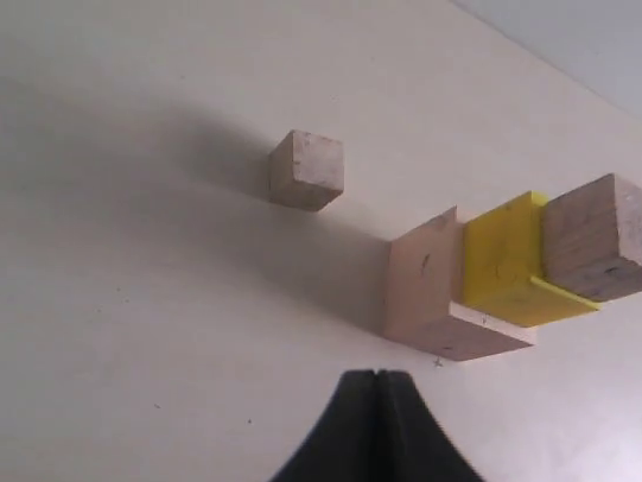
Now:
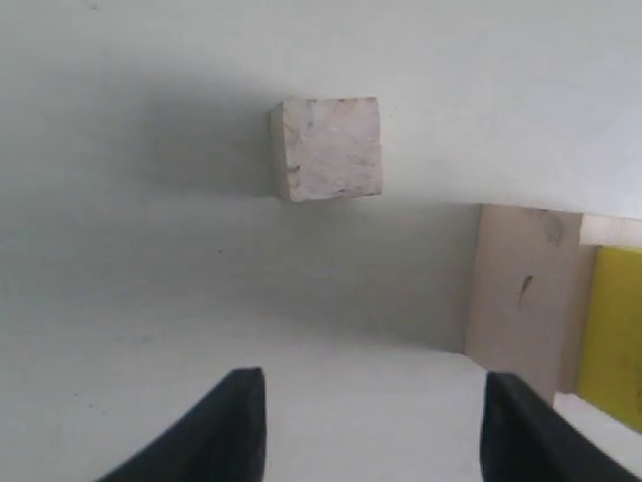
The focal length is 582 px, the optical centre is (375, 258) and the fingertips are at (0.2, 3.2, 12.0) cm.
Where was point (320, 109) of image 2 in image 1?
[312, 138]
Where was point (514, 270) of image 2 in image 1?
[416, 259]
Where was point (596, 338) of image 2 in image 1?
[470, 265]
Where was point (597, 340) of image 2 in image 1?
[470, 266]
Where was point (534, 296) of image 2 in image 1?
[431, 263]
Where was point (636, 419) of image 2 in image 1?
[497, 283]
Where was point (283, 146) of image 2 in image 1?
[291, 151]
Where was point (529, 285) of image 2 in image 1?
[427, 261]
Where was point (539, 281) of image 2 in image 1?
[433, 254]
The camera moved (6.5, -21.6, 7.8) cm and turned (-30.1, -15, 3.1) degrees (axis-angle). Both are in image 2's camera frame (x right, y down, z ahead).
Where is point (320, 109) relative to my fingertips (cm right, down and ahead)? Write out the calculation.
Same point in image 1: (312, 138)
Lens distortion: small
Corrected for the turn = (312, 138) rotated by (30.1, 15, -3.1) degrees = (455, -264)
Disparity in y = -264 - 109 = -373 px
Pixels from centre = -264 - 258 = -522 px
Depth = (focal length × move down - pixels from centre × move ahead) / disparity = (582 × (-21.6) - (-522) × 7.8) / (-373) = (-12571.2 - (-4071.6)) / (-373) = -8499.6 / (-373) = 22.8 cm
Right of the camera = (x - centre x) × depth / focal length = (320 - 375) × 22.8 / 582 = -2.2 cm
Down from the camera = (y - centre y) × depth / focal length = (109 - 258) × 22.8 / 582 = -5.8 cm
From the fingertips = (right, down, depth) - fingertips = (-2.2, -5.8, 22.8) - (0.2, 3.2, 12.0) = (-2.4, -9.0, 10.8) cm
Between the fingers? no
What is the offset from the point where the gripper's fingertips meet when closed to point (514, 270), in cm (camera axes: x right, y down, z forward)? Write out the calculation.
Same point in image 1: (416, 259)
Lens distortion: small
Corrected for the turn = (416, 259) rotated by (30.1, 15, -3.1) degrees = (590, -99)
Disparity in y = -99 - 270 = -369 px
Pixels from centre = -99 - 258 = -357 px
Depth = (focal length × move down - pixels from centre × move ahead) / disparity = (582 × (-21.6) - (-357) × 7.8) / (-369) = (-12571.2 - (-2784.6)) / (-369) = -9786.6 / (-369) = 26.5 cm
Right of the camera = (x - centre x) × depth / focal length = (514 - 375) × 26.5 / 582 = 6.3 cm
Down from the camera = (y - centre y) × depth / focal length = (270 - 258) × 26.5 / 582 = 0.5 cm
From the fingertips = (right, down, depth) - fingertips = (6.3, 0.5, 26.5) - (0.2, 3.2, 12.0) = (6.1, -2.7, 14.5) cm
Between the fingers? no
